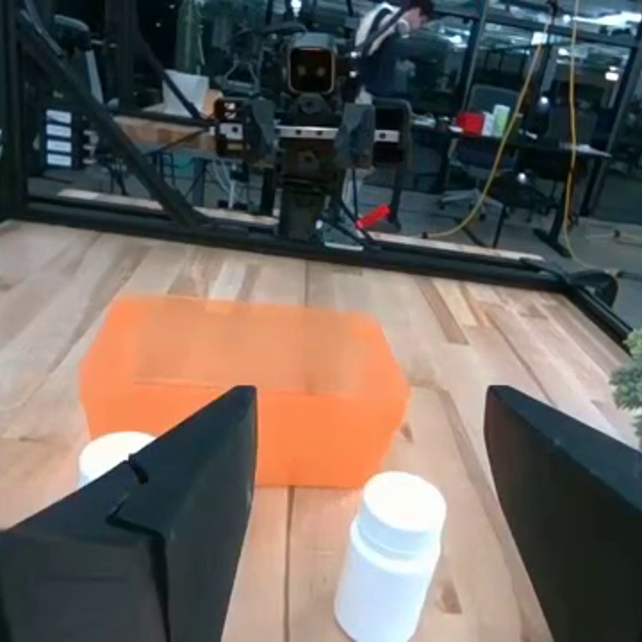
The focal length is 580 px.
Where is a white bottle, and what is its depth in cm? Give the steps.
Location: (398, 523)
Edge pixels: (348, 549), (433, 568)
Apparent size = sqrt((433 - 348)**2 + (568 - 549)**2) = 87 px
Real size ~ 3.6 cm
Distance from the camera = focal length * real size / apparent size = 580 * 3.6 / 87 = 24.0 cm
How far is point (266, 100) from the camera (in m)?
0.54
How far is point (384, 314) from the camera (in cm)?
61.8
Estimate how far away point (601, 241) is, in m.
4.15
